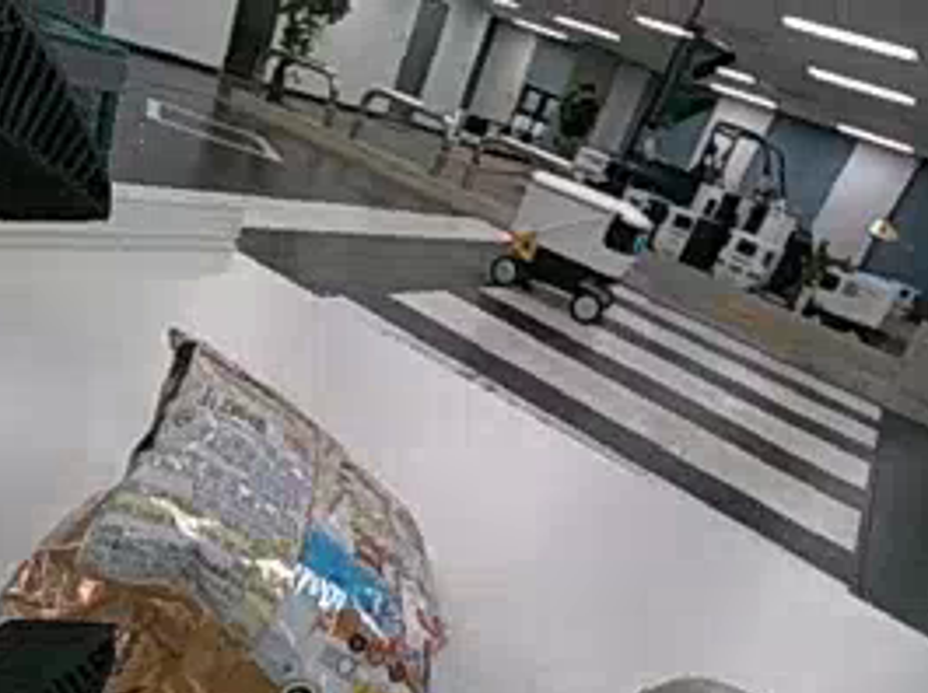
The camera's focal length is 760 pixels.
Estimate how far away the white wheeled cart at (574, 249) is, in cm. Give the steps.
Actual size ≈ 70.9 cm
Edge pixels: (517, 224), (626, 272)
Size in pixels = √((626 - 517)² + (272 - 224)²) = 119 px
Distance from the camera = focal length × actual size / size in pixels = 760 × 70.9 / 119 = 452.8 cm
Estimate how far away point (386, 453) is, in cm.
51.0
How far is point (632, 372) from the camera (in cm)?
398.8
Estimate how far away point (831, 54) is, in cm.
795.3
